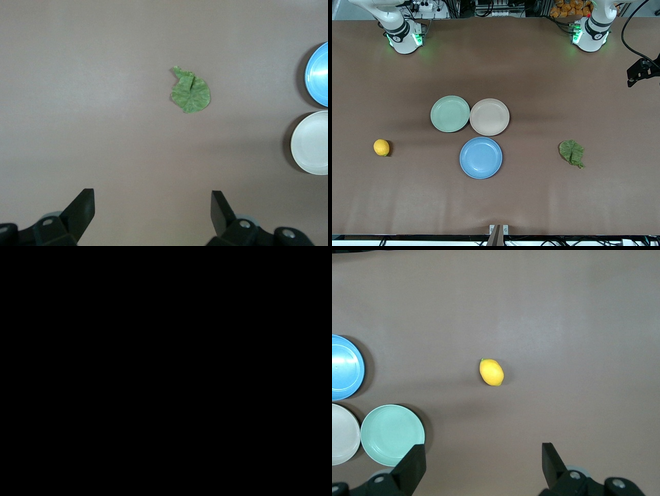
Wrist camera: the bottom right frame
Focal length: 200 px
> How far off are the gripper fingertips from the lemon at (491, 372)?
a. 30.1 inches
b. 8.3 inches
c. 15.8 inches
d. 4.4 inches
c.
